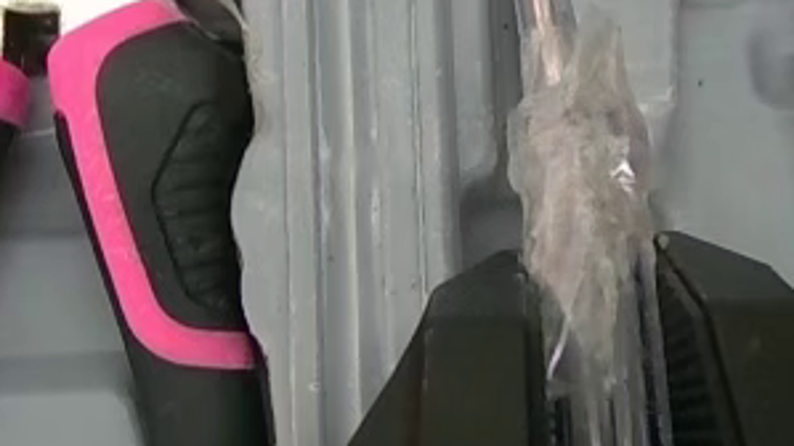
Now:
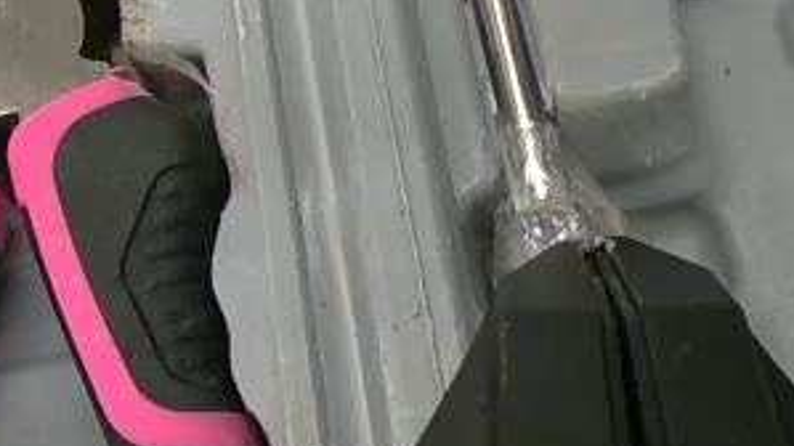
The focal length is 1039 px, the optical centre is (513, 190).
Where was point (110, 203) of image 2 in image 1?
[146, 128]
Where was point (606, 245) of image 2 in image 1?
moved
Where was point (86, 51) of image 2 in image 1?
out of view
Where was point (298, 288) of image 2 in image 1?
[311, 237]
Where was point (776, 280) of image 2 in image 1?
hidden
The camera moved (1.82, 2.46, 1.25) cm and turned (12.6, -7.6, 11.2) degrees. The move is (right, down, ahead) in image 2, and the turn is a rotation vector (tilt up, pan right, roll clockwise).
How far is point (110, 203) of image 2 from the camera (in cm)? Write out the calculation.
In image 1: (146, 128)
Lens distortion: small
Without the rotation = (146, 128) rotated by (-12.6, 7.6, -11.2) degrees = (307, 413)
Parallax in y = 413 - 203 = 210 px
Pixels from centre = 413 - 190 = 223 px
Depth = (focal length * move down - pixels from centre * move ahead) / parallax = (1039 * 2.46 - 223 * 1.25) / 210 = (2555.94 - 278.75) / 210 = 2277.19 / 210 = 10.8 cm
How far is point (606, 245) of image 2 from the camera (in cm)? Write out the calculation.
In image 1: it moved, so can't triangulate
Depth by eye ~ 9.7 cm
